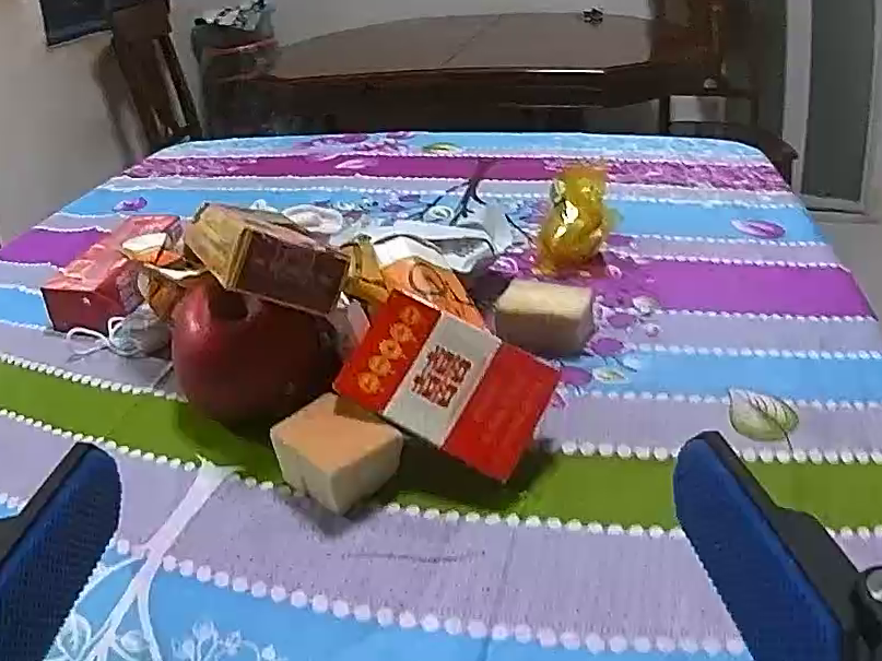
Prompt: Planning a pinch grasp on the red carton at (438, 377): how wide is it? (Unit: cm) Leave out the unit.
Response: 5.5

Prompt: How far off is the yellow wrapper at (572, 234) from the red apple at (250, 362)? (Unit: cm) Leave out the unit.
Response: 24.2

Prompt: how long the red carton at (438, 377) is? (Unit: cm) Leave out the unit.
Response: 8.7

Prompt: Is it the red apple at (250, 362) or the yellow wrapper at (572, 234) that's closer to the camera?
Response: red apple

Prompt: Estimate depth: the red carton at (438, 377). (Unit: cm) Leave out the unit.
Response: 29.6

